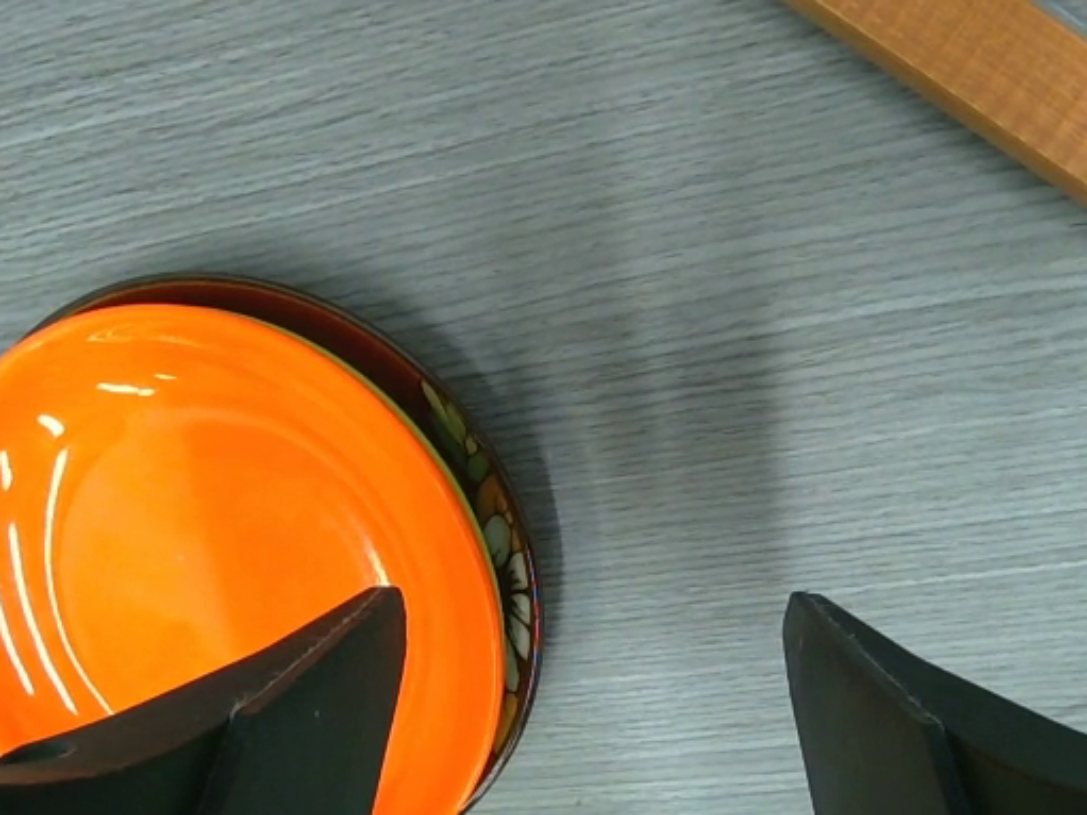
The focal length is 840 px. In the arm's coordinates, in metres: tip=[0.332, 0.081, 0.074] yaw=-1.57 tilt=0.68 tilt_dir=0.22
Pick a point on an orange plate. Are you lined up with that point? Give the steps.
Orange plate: pixel (154, 511)
Where the gripper would land if lowered vertically: (634, 533)
Offset right in the picture ≈ -0.117 m
Offset up in the picture ≈ 0.004 m
Picture right, in the arm's axes = (cos(yaw), sin(yaw)) = (cos(-1.57), sin(-1.57)) = (0.001, -1.000)
Picture up, in the arm's axes = (-sin(yaw), cos(yaw)) = (1.000, 0.001)
Move = offset right × picture right + offset up × picture up = -0.117 × (0.001, -1.000) + 0.004 × (1.000, 0.001) = (0.004, 0.117) m
Goal = tip + move = (0.332, 0.081) + (0.004, 0.117) = (0.336, 0.198) m
Length of the move = √(0.004² + 0.117²) = 0.117 m
Lined up (within 0.02 m)? 0.117 ≥ 0.02, so no
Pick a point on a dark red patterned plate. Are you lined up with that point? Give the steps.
Dark red patterned plate: pixel (513, 577)
Where the gripper would land if lowered vertically: (634, 533)
Offset right in the picture ≈ -0.024 m
Offset up in the picture ≈ -0.006 m
Picture right, in the arm's axes = (cos(yaw), sin(yaw)) = (cos(-1.57), sin(-1.57)) = (0.001, -1.000)
Picture up, in the arm's axes = (-sin(yaw), cos(yaw)) = (1.000, 0.001)
Move = offset right × picture right + offset up × picture up = -0.024 × (0.001, -1.000) + (-0.006) × (1.000, 0.001) = (-0.006, 0.024) m
Goal = tip + move = (0.332, 0.081) + (-0.006, 0.024) = (0.326, 0.105) m
Length of the move = √((-0.006)² + 0.024²) = 0.025 m
Lined up (within 0.02 m)? 0.025 ≥ 0.02, so no
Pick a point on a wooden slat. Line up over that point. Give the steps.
Wooden slat: pixel (1068, 105)
Where the gripper would land if lowered vertically: (634, 533)
Offset right in the picture ≈ 0.081 m
Offset up in the picture ≈ 0.090 m
Picture right, in the arm's axes = (cos(yaw), sin(yaw)) = (cos(-1.57), sin(-1.57)) = (0.001, -1.000)
Picture up, in the arm's axes = (-sin(yaw), cos(yaw)) = (1.000, 0.001)
Move = offset right × picture right + offset up × picture up = 0.081 × (0.001, -1.000) + 0.090 × (1.000, 0.001) = (0.090, -0.081) m
Goal = tip + move = (0.332, 0.081) + (0.090, -0.081) = (0.422, 0.000) m
Length of the move = √(0.090² + (-0.081)²) = 0.121 m
Lined up before the move (within 0.02 m)? 0.121 ≥ 0.02, so no
